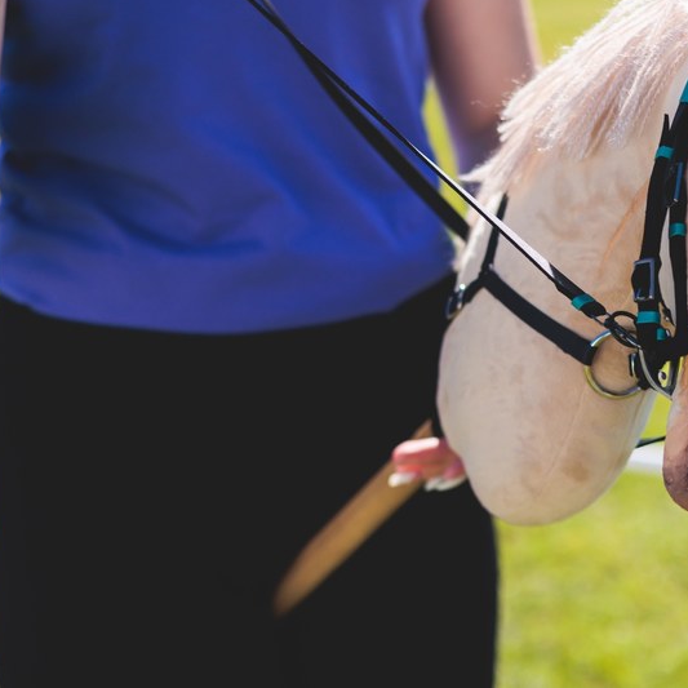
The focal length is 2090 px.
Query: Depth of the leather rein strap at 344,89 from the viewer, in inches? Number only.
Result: 51.7
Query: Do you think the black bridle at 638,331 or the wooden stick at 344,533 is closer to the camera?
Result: black bridle
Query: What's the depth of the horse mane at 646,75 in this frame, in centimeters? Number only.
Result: 119.3
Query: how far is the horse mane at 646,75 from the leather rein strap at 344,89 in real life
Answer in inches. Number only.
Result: 8.4
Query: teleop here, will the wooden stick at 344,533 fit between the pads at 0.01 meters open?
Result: no
